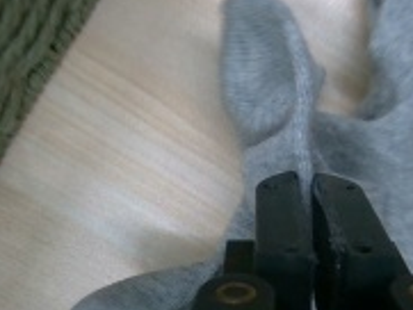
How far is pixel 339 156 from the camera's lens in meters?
0.136

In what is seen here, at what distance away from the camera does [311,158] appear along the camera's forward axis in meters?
0.122

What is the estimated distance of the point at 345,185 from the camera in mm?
105

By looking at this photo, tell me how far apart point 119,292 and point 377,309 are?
3.87 inches

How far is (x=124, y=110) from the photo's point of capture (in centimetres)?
16.2

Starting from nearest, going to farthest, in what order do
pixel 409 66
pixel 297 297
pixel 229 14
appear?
1. pixel 297 297
2. pixel 409 66
3. pixel 229 14

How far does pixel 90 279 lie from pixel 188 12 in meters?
0.091

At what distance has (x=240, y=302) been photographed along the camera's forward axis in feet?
0.226

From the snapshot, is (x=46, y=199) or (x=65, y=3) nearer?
(x=65, y=3)

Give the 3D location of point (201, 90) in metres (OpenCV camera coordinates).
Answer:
(-0.001, -0.020, 0.159)

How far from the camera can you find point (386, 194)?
0.441 ft

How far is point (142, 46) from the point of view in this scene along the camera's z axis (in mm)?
160

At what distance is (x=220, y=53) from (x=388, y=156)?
5.9 cm

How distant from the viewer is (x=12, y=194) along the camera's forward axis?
166 millimetres

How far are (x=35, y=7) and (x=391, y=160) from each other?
0.329 ft

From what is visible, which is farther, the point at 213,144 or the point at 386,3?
the point at 213,144

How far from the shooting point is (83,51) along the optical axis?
0.162 m

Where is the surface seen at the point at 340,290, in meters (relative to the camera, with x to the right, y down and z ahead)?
(0.021, 0.021, 0.075)

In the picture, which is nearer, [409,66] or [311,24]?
[409,66]

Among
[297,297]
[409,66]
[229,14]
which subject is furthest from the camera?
[229,14]

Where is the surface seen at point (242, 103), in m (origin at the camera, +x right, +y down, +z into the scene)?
(0.011, -0.014, 0.138)

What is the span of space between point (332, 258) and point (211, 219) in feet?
0.273

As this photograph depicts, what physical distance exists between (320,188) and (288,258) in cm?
3.1
